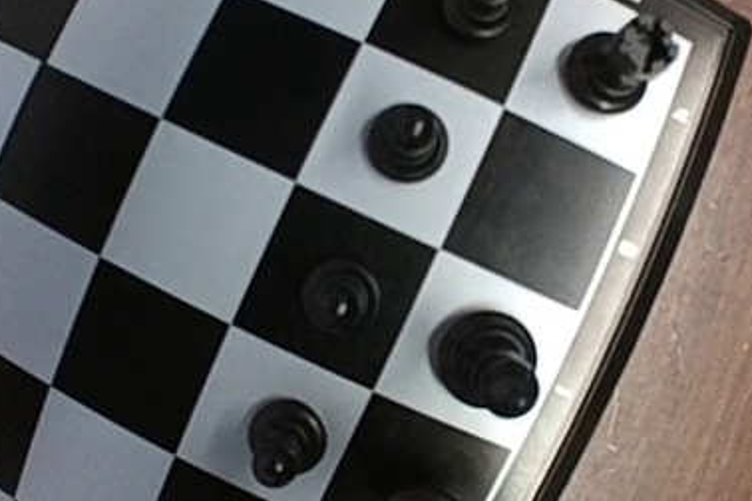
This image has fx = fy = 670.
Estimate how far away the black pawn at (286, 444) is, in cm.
13.2
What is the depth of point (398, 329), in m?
0.13
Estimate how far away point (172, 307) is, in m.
0.13
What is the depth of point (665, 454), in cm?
14.8
